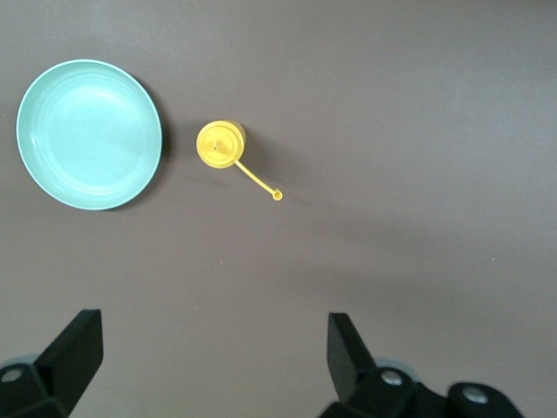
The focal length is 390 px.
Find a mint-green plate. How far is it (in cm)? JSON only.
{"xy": [89, 126], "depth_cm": 52.6}
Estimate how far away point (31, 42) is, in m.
0.517
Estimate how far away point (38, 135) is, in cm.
52.5
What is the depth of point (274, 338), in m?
0.573
